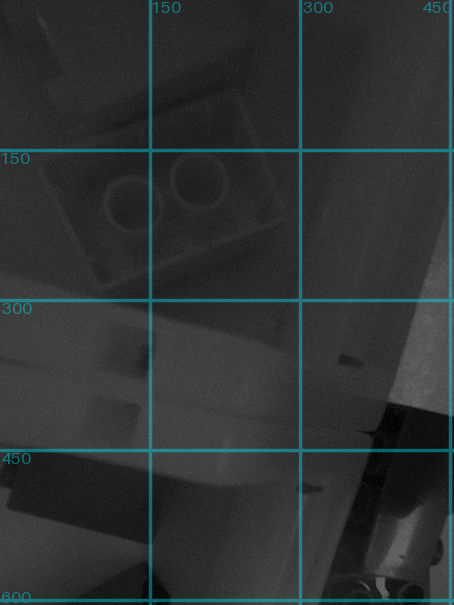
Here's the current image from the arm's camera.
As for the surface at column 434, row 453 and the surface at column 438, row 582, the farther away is the surface at column 438, row 582.
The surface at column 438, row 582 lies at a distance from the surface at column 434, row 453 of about 2.6 inches.
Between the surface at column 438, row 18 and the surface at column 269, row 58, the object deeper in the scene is the surface at column 269, row 58.
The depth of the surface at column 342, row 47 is 6.0 inches.
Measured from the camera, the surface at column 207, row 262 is 4.9 inches away.
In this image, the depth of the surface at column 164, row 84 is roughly 4.5 inches.
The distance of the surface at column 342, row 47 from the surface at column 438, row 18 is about 1.7 inches.
